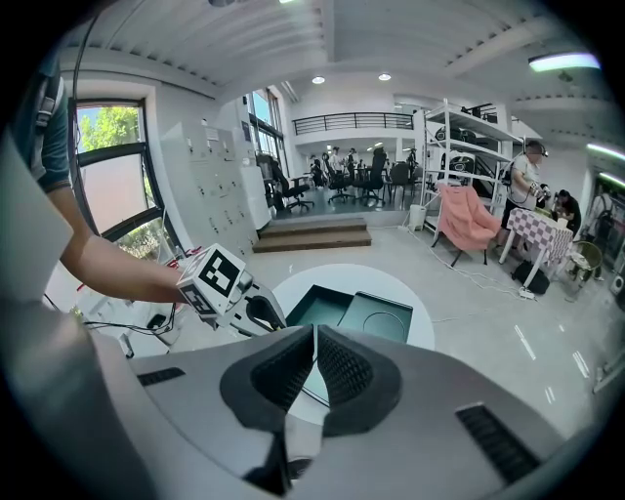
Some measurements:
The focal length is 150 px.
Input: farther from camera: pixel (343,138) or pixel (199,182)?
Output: pixel (343,138)
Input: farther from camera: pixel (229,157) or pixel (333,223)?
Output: pixel (333,223)
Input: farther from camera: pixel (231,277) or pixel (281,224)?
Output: pixel (281,224)
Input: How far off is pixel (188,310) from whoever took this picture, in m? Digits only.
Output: 1.56
